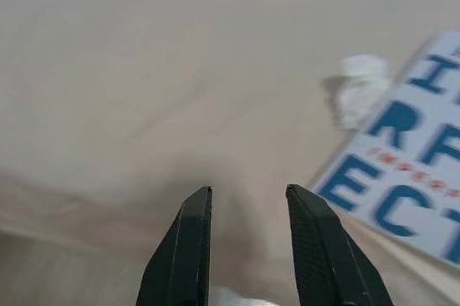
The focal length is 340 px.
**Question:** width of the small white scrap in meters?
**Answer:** approximately 0.037 m

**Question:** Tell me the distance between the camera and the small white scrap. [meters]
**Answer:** approximately 0.257 m

